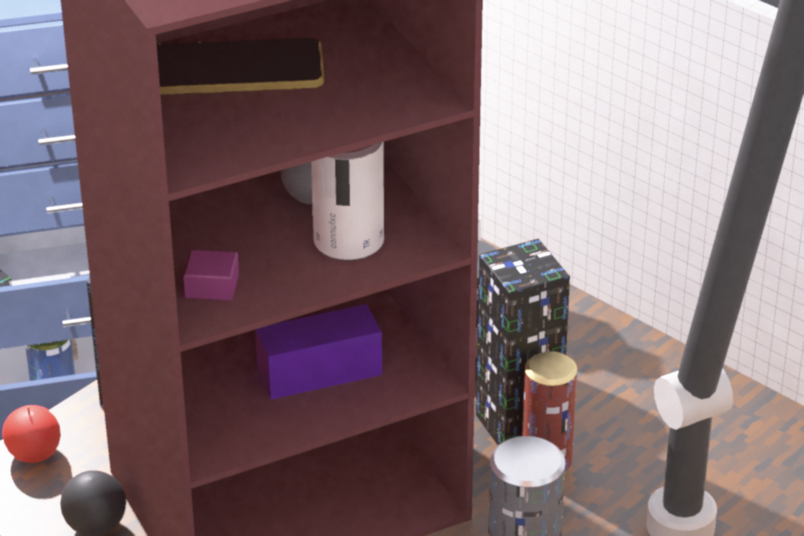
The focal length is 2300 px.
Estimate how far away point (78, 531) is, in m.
2.32
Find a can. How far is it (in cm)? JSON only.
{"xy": [526, 488], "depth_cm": 224.4}
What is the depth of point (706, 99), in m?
2.39
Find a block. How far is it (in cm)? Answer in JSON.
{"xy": [318, 351], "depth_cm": 223.1}
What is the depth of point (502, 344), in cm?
236.2
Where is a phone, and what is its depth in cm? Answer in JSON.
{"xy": [239, 65], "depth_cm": 209.9}
